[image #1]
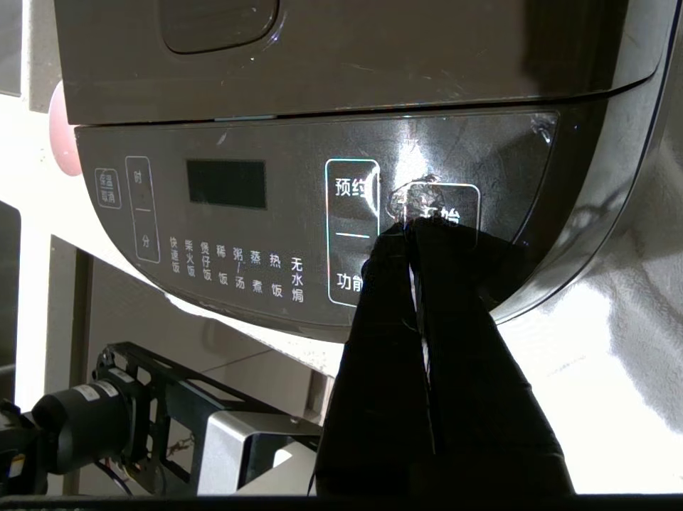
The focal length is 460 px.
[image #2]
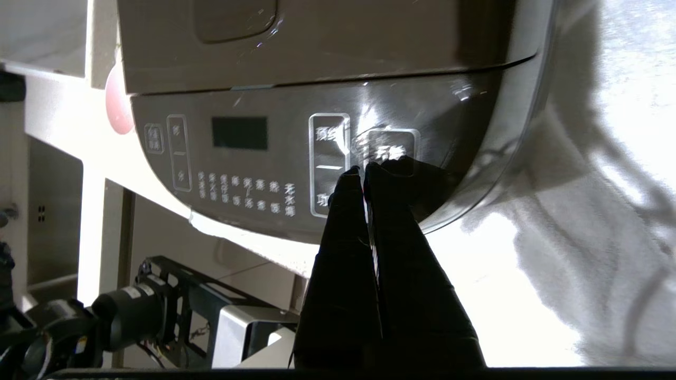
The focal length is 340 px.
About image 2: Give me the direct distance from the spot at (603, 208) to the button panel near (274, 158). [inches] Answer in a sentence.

The distance separating the spot at (603, 208) and the button panel near (274, 158) is roughly 9.2 in.

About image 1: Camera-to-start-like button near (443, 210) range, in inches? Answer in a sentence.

From the lens, the start-like button near (443, 210) is about 5.1 in away.

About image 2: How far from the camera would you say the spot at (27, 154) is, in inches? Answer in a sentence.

The estimated depth of the spot at (27, 154) from the camera is 36.9 in.

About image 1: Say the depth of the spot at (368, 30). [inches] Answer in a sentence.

In camera coordinates, the spot at (368, 30) has a depth of 5.0 in.

